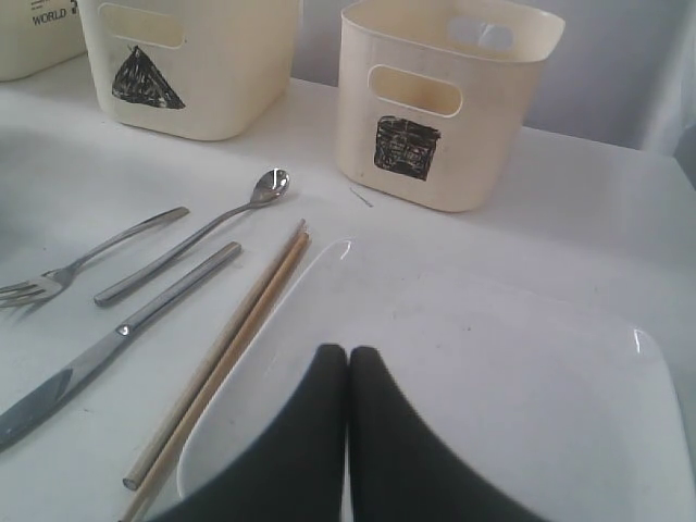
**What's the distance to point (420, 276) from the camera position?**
Approximately 40.9 centimeters

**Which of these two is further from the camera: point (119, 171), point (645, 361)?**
Point (119, 171)

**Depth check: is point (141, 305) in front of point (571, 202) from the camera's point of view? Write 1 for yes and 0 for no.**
1

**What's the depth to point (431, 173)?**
Approximately 47.3 centimeters

